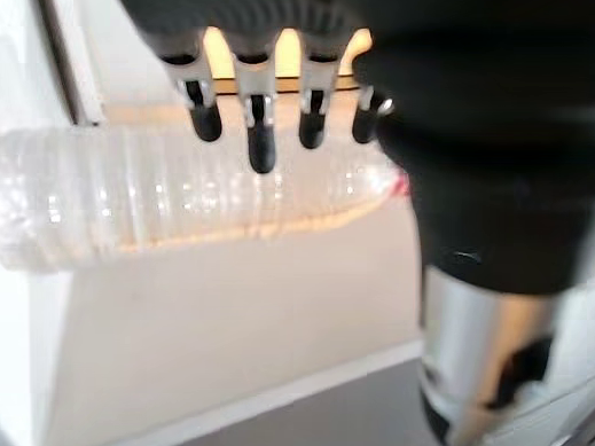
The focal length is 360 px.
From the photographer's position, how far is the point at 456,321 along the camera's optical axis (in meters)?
0.07

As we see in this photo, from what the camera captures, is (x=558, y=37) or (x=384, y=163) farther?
(x=384, y=163)

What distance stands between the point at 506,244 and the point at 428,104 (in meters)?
0.03

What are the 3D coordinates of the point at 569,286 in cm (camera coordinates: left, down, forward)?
(-4.9, 1.2, 6.5)

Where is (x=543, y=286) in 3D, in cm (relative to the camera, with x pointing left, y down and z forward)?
(-4.5, 1.2, 6.5)

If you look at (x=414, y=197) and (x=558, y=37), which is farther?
(x=414, y=197)

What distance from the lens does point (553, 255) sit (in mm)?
61

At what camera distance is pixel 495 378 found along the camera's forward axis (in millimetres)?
77

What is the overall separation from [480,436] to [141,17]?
0.13m

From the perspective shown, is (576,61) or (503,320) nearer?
(576,61)

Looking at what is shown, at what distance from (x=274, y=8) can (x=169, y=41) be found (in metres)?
0.04

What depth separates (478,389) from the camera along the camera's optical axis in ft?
0.26

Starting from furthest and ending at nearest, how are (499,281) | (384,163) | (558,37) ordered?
1. (384,163)
2. (499,281)
3. (558,37)

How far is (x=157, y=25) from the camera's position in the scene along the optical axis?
0.286ft

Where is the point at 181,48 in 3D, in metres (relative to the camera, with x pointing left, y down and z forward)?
(0.034, -0.051, 0.109)

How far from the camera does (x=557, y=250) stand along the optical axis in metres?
0.06

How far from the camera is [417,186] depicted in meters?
0.07

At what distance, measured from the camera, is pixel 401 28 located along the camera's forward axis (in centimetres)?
5.5

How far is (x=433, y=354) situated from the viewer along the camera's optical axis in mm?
84

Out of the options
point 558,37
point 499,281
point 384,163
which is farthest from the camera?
point 384,163

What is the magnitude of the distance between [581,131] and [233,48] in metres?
0.09

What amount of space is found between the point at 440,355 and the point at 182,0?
94 mm
